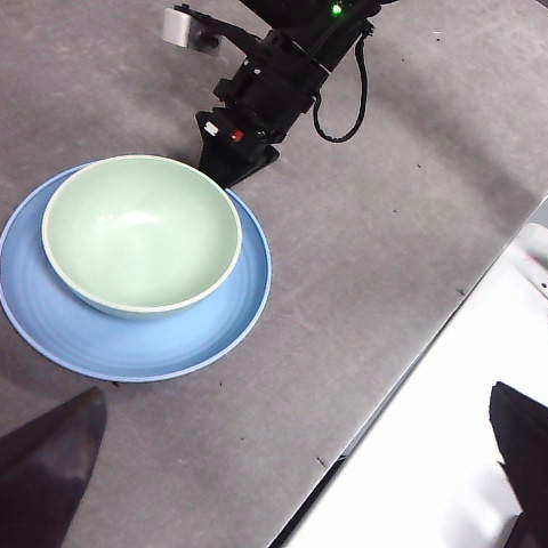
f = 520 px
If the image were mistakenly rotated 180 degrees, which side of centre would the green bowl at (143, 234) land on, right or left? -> right
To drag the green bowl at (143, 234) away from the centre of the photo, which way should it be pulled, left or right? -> left
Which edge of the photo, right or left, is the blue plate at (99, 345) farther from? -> right
